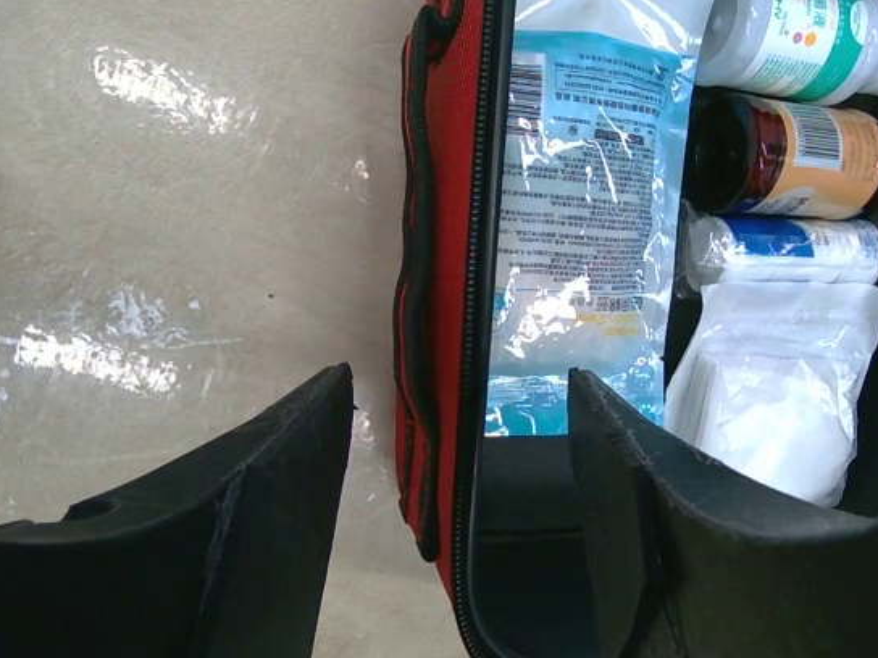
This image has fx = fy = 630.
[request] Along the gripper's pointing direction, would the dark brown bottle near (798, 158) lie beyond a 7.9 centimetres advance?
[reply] yes
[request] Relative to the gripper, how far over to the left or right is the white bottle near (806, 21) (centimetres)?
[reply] Looks like 12.0 centimetres to the right.
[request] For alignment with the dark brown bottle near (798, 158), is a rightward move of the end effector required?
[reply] yes
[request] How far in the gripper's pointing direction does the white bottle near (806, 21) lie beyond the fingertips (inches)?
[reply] About 5.2 inches, forward only.
